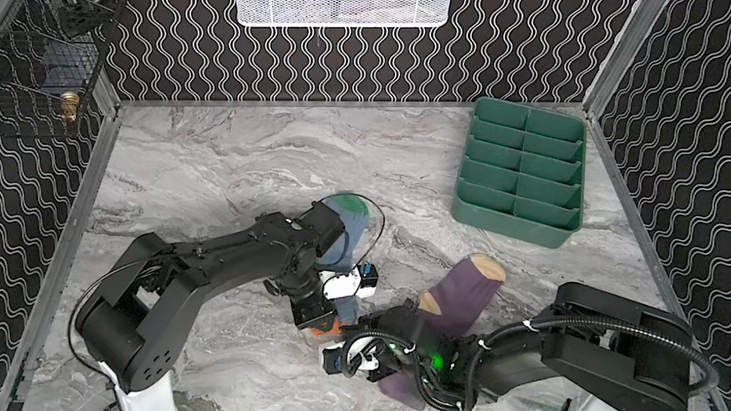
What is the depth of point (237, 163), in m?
1.121
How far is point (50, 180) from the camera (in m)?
1.015
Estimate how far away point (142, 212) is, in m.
1.044
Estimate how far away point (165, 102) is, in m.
1.271
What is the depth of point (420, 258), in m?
0.975
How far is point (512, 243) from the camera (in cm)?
99.9
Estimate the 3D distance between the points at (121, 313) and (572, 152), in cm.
94.6
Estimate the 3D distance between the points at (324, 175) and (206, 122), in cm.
32.3
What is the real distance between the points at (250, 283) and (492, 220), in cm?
53.3
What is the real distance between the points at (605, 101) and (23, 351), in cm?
135.3
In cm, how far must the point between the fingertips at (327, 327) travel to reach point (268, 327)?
10.5
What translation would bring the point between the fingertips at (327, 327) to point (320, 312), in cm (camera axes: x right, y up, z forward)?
-1.2, 5.4, -9.2
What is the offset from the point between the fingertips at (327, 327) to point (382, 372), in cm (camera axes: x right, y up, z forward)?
8.6, -4.6, -7.2
